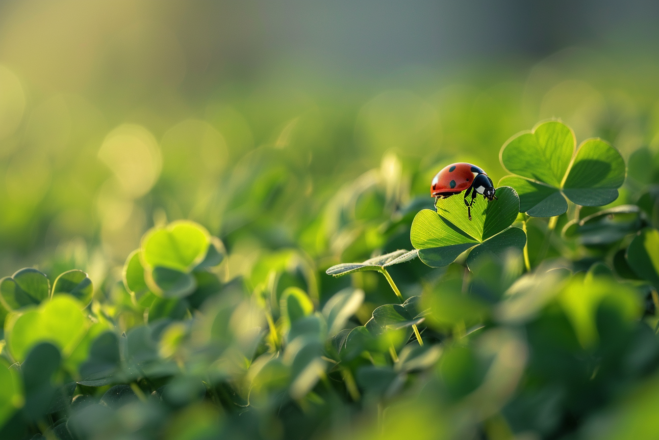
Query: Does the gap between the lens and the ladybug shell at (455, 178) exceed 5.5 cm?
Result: yes
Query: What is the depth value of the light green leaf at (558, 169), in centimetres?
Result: 8.4 cm
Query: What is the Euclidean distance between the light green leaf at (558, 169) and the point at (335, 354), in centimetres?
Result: 3.1 cm
